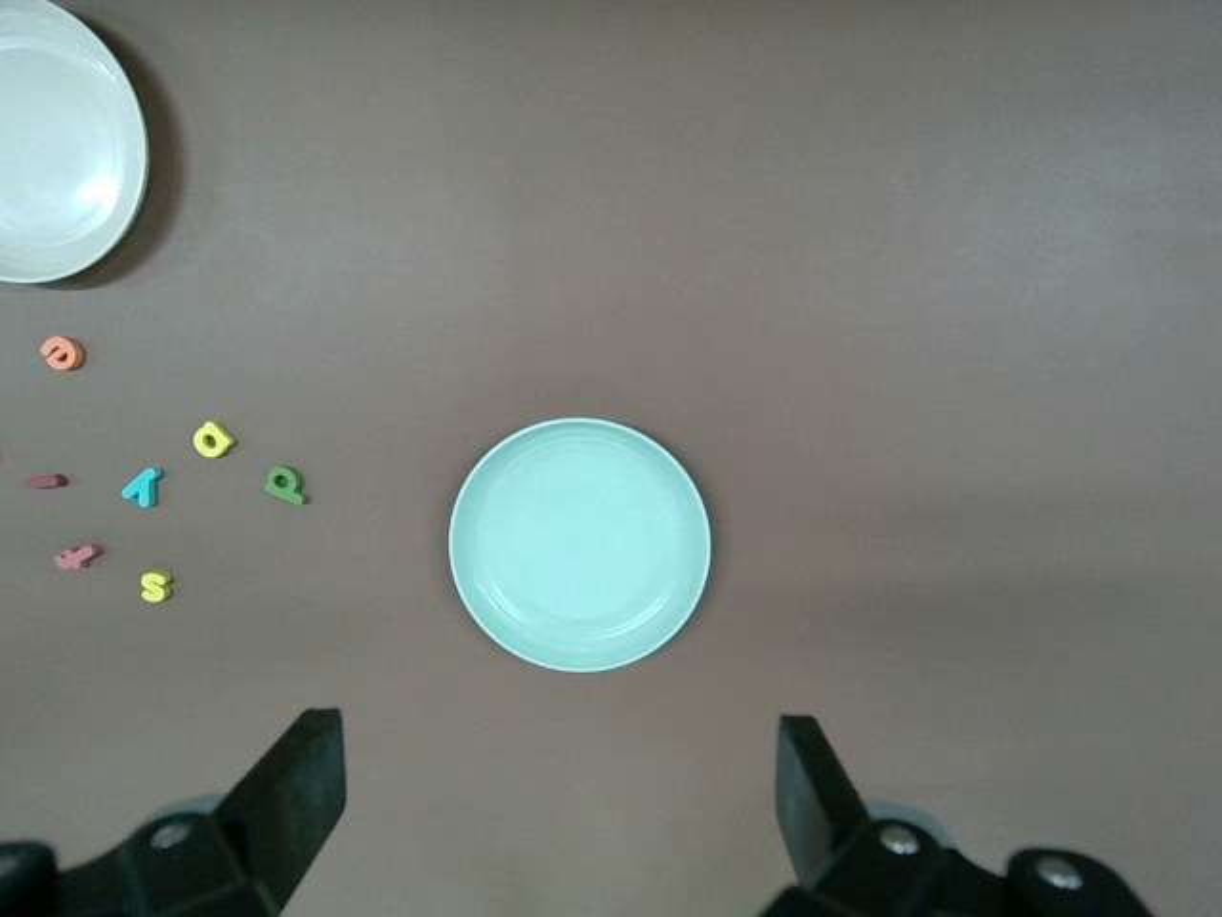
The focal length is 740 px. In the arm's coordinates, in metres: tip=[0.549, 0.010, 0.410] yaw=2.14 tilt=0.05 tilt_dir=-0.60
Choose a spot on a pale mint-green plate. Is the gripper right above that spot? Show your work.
Pale mint-green plate: pixel (579, 524)
Spot straight below the gripper: (621, 467)
Error right in the picture ≈ -0.033 m
Error up in the picture ≈ -0.046 m
Picture right, in the arm's axes = (cos(yaw), sin(yaw)) = (cos(2.14), sin(2.14)) = (-0.539, 0.842)
Picture up, in the arm's axes = (-sin(yaw), cos(yaw)) = (-0.842, -0.539)
Move = error right * picture right + error up * picture up = -0.033 * (-0.539, 0.842) + (-0.046) * (-0.842, -0.539) = (0.057, -0.003) m
Goal = tip + move = (0.549, 0.010) + (0.057, -0.003) = (0.606, 0.007) m
Distance to move = sqrt(0.057^2 + (-0.003)^2) = 0.057 m
Lined up (within 0.02 m)? 0.057 >= 0.02, so no
